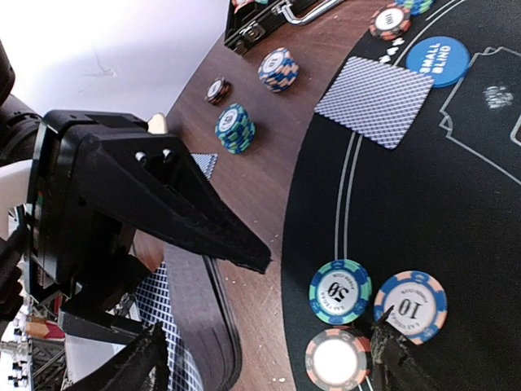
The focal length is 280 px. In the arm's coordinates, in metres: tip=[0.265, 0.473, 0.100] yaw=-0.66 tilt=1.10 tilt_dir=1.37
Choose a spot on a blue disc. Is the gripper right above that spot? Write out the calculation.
Blue disc: pixel (440, 57)
Going straight down, the gripper lands at: (347, 334)
Gap right in the image ≈ 0.108 m
Gap up in the image ≈ 0.161 m
Image right, in the arm's axes = (cos(yaw), sin(yaw)) = (cos(-0.66), sin(-0.66)) = (0.790, -0.613)
Image up, in the arm's axes = (-sin(yaw), cos(yaw)) = (0.613, 0.790)
Move = gap right × image right + gap up × image up = 0.108 × (0.790, -0.613) + 0.161 × (0.613, 0.790) = (0.184, 0.061) m
Target = tip + move = (0.265, 0.473) + (0.184, 0.061) = (0.449, 0.534) m
Length of the move = √(0.184² + 0.061²) = 0.194 m
Lined up (within 0.02 m)? 0.194 ≥ 0.02, so no
